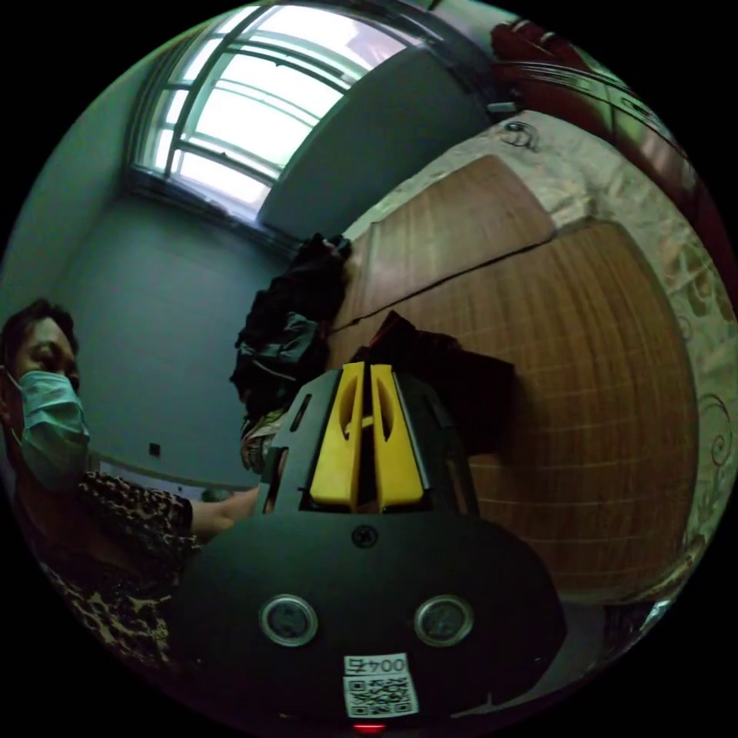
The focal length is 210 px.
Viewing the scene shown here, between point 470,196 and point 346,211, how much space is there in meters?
1.821

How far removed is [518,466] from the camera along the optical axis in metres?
0.362

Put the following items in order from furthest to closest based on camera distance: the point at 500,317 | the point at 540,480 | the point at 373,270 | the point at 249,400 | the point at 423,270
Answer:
the point at 249,400, the point at 373,270, the point at 423,270, the point at 500,317, the point at 540,480

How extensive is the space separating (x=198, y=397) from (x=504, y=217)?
277.7 centimetres

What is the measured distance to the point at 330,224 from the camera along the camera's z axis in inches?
87.16

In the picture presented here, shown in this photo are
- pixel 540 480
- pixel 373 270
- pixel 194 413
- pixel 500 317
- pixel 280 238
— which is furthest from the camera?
pixel 280 238

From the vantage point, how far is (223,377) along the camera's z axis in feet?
6.792

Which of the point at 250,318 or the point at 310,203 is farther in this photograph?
the point at 310,203

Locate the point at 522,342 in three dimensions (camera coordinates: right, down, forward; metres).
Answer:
(0.356, -0.075, 0.432)

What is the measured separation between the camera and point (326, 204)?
1916 mm

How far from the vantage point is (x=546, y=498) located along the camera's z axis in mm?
294

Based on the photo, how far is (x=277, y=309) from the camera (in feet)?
3.799

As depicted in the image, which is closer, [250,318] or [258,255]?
[250,318]

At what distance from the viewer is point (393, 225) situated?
1027 mm

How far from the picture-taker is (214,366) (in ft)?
6.633

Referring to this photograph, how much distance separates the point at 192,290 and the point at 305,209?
1.671 m

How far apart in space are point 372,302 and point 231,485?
237.6 cm

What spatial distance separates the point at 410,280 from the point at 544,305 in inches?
20.19

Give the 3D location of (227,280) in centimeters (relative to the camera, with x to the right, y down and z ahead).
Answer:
(-185.7, -119.4, 223.2)

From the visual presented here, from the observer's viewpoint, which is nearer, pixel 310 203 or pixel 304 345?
pixel 304 345

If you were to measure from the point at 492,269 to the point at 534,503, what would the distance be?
612mm

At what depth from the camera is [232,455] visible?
196.4cm

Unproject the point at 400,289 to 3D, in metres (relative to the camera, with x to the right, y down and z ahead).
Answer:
(0.116, -0.341, 0.820)
